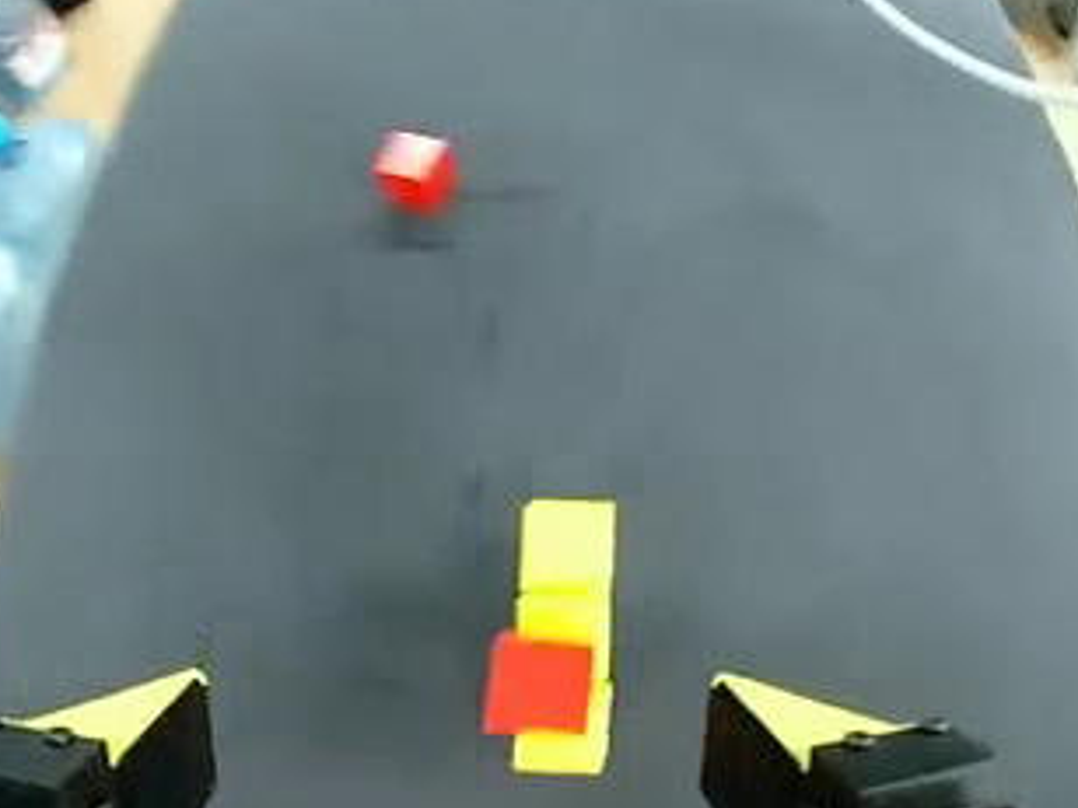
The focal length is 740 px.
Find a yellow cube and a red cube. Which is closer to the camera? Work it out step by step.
Yellow cube: at (565, 529), depth: about 25.0 cm
Red cube: at (540, 680), depth: about 20.8 cm
Comparison: 20.8 < 25.0
Closer to the camera: red cube
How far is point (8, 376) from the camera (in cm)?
105.5
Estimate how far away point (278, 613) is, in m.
0.350
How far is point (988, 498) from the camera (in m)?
0.301
